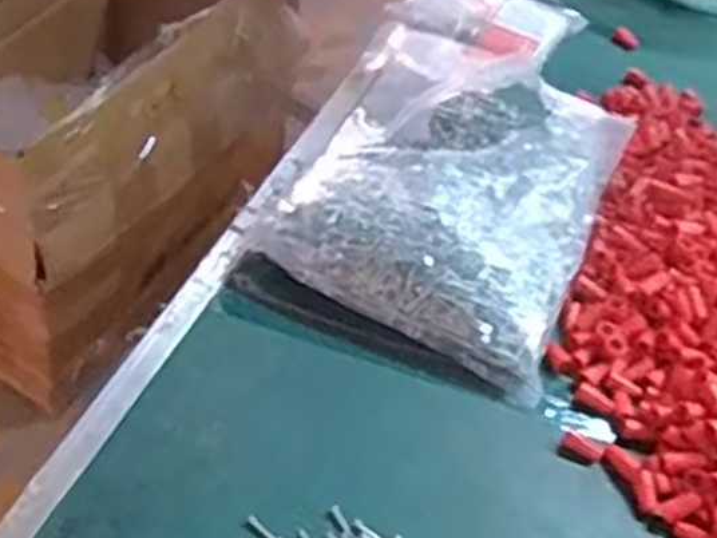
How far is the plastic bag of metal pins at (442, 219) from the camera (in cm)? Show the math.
Endpoints: (257, 236), (540, 400)
Real size ≈ 23.8 cm
Size in pixels = sqrt((540 - 257)^2 + (400 - 236)^2) = 327 px
Focal length ≈ 980 px
Distance from the camera = focal length * real size / size in pixels = 980 * 23.8 / 327 = 71.3 cm
